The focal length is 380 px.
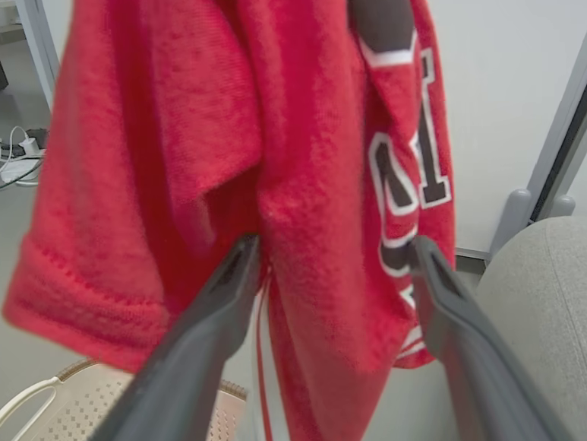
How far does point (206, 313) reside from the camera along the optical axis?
7.9 centimetres

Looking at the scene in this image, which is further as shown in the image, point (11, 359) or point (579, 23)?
point (11, 359)

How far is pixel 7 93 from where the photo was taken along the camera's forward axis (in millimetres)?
1831

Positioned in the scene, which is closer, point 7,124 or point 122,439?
point 122,439

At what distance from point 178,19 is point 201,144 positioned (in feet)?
0.08

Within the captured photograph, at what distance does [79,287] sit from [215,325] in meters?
0.04

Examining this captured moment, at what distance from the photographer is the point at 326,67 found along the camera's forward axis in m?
0.08

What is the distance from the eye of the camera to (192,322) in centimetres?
7.7

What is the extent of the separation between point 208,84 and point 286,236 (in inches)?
1.48

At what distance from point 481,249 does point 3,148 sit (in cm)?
145.6

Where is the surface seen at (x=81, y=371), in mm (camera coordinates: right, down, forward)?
(-255, 182, 468)

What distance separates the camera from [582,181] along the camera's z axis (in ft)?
1.99

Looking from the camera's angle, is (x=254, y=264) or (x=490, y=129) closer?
(x=254, y=264)

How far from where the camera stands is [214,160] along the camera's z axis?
8.4cm

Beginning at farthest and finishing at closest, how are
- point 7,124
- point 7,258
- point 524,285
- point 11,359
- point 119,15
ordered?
point 7,124, point 7,258, point 11,359, point 524,285, point 119,15

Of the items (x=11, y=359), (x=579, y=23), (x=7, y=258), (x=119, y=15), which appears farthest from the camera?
(x=7, y=258)

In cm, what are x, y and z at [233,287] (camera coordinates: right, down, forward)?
(-1.3, 1.5, 8.5)

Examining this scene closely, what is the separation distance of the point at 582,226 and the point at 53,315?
48.0 cm

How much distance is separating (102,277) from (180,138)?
39 mm

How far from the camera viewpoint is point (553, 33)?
0.50 meters

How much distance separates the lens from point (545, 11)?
49.4cm

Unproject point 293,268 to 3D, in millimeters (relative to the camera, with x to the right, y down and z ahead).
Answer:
(0, 12, 95)

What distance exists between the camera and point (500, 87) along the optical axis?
567 mm
